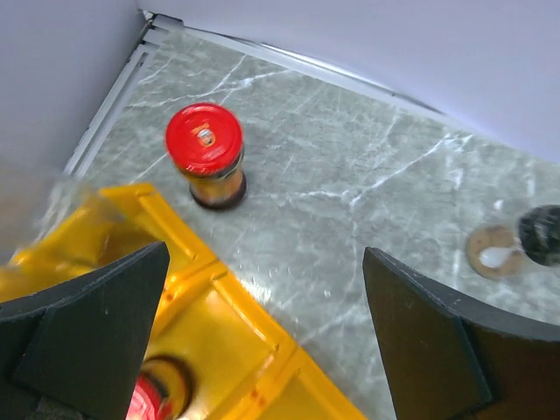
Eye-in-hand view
the red-lidded jar @ (203, 135) from gripper fingertips - 17.4 cm.
